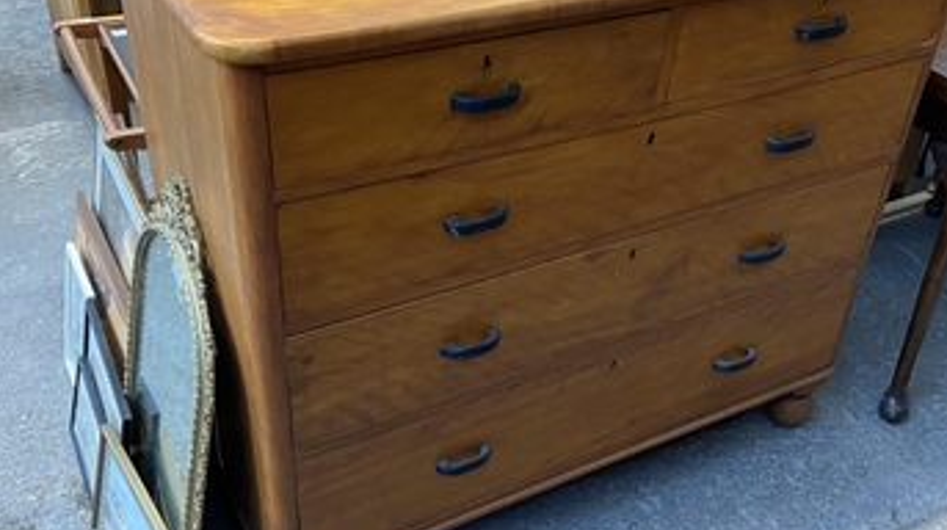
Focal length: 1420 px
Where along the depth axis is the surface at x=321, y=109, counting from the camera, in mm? Around 1630 millimetres.
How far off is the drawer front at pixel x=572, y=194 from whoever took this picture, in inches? Around 75.0 inches.
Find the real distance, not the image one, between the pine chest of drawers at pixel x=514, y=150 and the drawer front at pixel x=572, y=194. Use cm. Around 13.3 centimetres.
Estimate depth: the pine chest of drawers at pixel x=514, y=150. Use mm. Around 1810 millimetres.
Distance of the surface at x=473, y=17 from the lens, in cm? Around 164.5 centimetres.
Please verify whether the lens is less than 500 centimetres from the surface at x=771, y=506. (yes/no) Yes.
